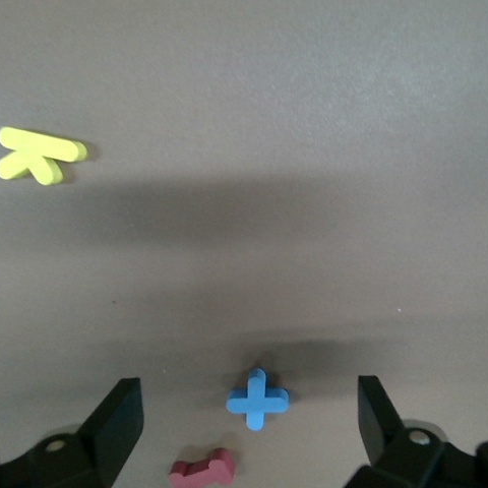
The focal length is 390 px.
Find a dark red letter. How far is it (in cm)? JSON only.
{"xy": [203, 469], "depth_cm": 20.0}
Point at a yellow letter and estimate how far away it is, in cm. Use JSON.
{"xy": [36, 159], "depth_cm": 16.4}
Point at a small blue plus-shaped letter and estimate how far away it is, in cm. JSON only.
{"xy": [258, 400], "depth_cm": 18.9}
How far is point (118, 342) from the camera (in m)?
0.190
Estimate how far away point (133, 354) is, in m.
0.192
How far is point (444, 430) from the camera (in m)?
0.199
